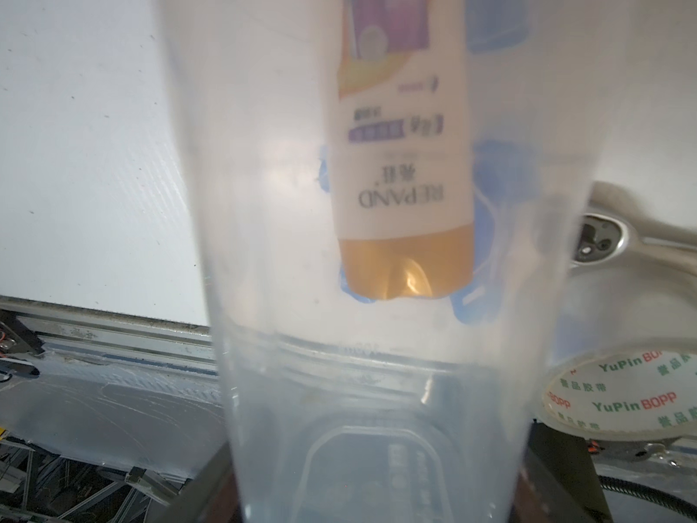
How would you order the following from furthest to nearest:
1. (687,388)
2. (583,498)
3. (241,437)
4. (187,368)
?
1. (187,368)
2. (583,498)
3. (687,388)
4. (241,437)

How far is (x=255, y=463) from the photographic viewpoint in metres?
0.084

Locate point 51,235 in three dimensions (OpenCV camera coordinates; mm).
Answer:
(-211, -18, 224)

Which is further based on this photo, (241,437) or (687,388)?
(687,388)

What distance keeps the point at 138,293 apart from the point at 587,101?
1.023ft

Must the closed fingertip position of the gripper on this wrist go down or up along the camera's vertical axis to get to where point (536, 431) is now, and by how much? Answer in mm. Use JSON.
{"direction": "down", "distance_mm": 70}

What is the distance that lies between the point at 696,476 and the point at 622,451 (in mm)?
95

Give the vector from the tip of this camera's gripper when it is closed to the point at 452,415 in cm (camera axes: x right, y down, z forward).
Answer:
(7.3, 6.0, 12.3)

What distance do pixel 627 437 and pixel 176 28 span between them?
0.302m

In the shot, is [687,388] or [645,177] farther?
[687,388]

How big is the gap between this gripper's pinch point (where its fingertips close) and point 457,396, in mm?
167

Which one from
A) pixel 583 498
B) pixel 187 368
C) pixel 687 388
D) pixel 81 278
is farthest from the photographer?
pixel 187 368

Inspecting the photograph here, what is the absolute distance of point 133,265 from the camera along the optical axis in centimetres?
22.9

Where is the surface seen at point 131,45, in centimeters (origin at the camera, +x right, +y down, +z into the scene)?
(-9.5, -8.9, 13.5)

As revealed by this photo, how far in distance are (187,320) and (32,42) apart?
7.21 inches

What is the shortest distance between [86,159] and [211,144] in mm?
80

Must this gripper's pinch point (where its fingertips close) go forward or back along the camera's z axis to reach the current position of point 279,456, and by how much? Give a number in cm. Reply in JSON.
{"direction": "forward", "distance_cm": 5.0}

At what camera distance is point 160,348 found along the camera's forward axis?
11.72 inches

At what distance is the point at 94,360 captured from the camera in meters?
0.335

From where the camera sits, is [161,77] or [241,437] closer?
[241,437]

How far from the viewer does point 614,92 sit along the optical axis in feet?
0.350

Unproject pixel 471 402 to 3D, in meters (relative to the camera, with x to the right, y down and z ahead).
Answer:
(0.093, 0.098, 0.216)

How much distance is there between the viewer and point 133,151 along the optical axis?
0.168 meters

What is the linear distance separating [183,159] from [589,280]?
0.720 ft

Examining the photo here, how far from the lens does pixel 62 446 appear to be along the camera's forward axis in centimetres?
62.0

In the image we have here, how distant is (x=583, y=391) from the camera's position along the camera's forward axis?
0.176m

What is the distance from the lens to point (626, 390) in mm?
167
